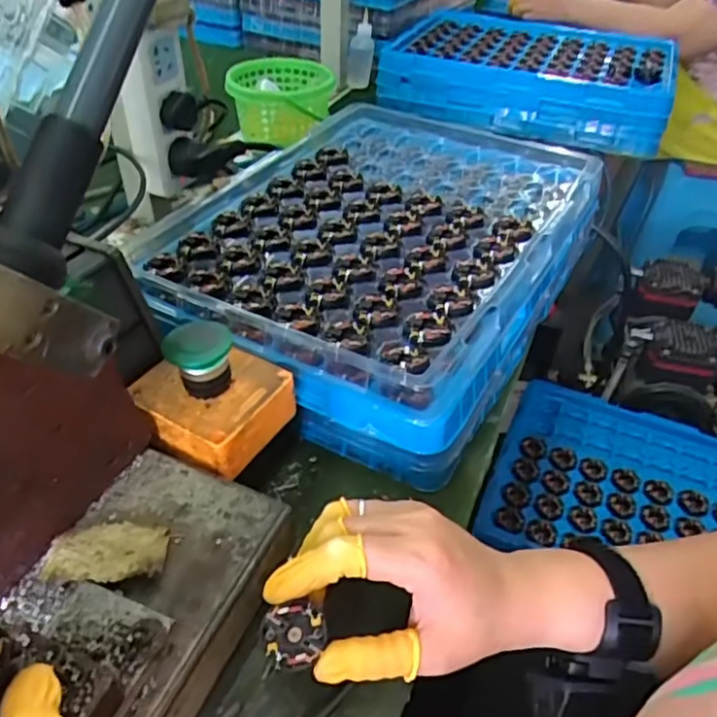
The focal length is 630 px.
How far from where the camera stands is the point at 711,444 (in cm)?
81.8

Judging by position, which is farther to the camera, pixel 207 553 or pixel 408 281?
pixel 408 281

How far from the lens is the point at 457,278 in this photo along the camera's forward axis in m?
0.463

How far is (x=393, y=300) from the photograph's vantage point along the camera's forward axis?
439 millimetres

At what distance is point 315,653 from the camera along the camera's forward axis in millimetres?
292

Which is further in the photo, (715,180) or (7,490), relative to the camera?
(715,180)

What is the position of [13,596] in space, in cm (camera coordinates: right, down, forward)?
(-16.0, 11.0, 29.4)

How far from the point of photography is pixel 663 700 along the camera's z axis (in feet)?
0.929

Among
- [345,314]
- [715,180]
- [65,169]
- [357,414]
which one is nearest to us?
[65,169]

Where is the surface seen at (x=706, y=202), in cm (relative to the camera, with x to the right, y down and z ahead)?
(77.9, -34.9, 141.7)

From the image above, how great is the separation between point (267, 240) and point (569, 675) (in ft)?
1.189

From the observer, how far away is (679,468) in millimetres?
793

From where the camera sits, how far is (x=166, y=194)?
0.596 m

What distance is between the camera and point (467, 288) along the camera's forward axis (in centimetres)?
45.2

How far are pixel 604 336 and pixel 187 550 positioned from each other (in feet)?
3.164

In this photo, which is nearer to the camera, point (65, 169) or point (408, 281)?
point (65, 169)

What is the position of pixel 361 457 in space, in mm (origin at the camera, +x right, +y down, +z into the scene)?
(2, 65, 415)

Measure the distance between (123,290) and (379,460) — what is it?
186mm

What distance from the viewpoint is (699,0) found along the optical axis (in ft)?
3.865

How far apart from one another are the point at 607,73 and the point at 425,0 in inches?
14.03

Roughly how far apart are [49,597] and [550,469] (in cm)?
61.5

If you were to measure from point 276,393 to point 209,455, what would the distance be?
0.053 metres

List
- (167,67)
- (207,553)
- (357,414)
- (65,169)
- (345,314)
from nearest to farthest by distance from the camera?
(65,169)
(207,553)
(357,414)
(345,314)
(167,67)
